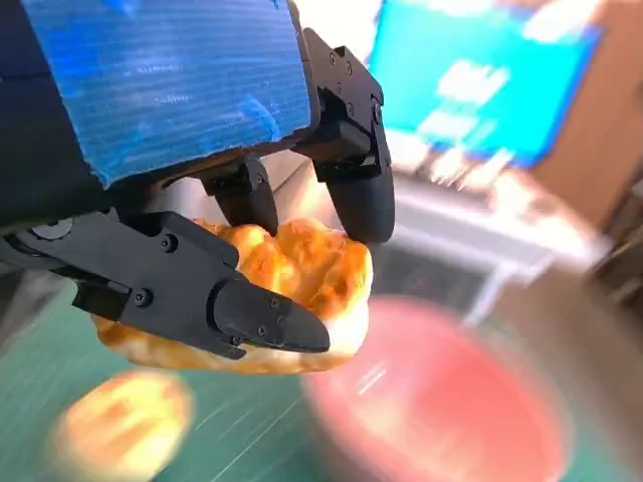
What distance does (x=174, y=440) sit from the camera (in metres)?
0.273

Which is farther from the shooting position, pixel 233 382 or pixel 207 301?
pixel 233 382

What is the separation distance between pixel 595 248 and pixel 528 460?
90.2 centimetres

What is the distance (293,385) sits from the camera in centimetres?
38.8

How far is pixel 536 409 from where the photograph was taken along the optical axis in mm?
306

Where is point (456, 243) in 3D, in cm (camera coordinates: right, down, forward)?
(35.4, 0.0, 102.0)

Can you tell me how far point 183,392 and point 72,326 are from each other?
132 mm

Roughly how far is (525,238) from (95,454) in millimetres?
1008

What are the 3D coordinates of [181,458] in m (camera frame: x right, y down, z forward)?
(-0.103, 0.159, 0.289)

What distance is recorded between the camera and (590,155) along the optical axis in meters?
2.807

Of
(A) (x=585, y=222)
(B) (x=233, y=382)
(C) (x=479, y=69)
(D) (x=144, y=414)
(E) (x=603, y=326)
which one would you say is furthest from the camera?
(A) (x=585, y=222)

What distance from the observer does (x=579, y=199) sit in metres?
2.909

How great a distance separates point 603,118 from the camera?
270.7 cm

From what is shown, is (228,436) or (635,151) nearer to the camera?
(228,436)

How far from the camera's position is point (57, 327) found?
0.368 metres

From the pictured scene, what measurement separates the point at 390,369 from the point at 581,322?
2014mm

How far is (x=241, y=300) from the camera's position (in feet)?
0.322

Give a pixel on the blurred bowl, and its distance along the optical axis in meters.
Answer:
[442,402], 0.370 meters
